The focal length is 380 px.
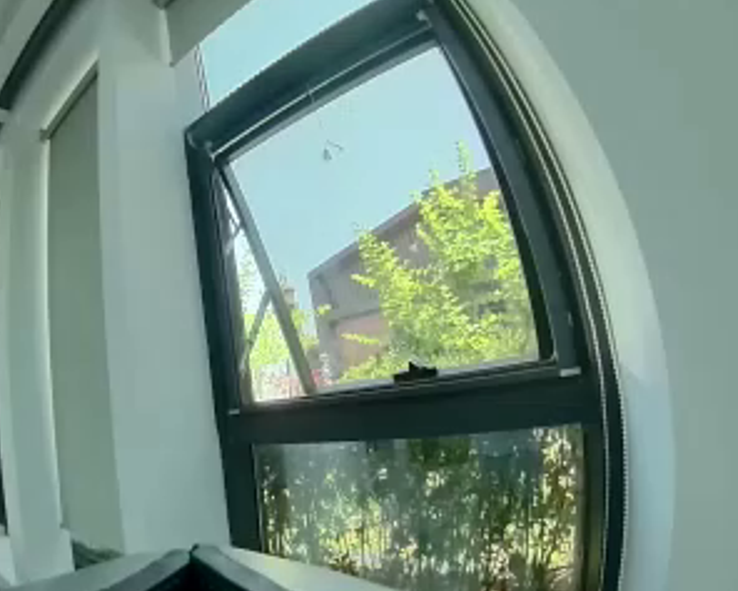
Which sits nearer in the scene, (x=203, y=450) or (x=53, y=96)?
(x=203, y=450)

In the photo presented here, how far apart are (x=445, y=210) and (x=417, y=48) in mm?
333

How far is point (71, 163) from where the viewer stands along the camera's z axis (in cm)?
93.2

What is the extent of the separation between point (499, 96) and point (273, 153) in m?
0.469

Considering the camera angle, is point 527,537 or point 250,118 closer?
point 527,537

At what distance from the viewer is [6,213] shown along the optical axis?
911 mm

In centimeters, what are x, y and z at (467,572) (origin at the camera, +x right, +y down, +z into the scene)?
(20.6, 45.0, 58.1)

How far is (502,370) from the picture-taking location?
62.1cm

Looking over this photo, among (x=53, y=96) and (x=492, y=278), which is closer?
(x=492, y=278)

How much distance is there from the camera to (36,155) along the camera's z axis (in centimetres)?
99.5

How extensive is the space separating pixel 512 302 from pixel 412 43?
51.5 cm

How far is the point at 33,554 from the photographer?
0.649 m

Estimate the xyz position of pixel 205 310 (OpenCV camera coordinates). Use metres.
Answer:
(-0.356, 0.026, 0.790)

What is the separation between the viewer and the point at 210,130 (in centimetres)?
85.9

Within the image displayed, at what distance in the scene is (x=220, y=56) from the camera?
93.1 centimetres

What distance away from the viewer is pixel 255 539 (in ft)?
2.215

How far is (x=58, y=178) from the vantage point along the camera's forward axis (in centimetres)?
95.6

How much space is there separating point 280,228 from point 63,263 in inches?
28.08

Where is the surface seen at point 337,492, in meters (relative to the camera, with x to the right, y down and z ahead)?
(-0.038, 0.370, 0.672)

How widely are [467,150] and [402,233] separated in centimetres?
18.3

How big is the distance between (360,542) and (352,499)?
85 millimetres
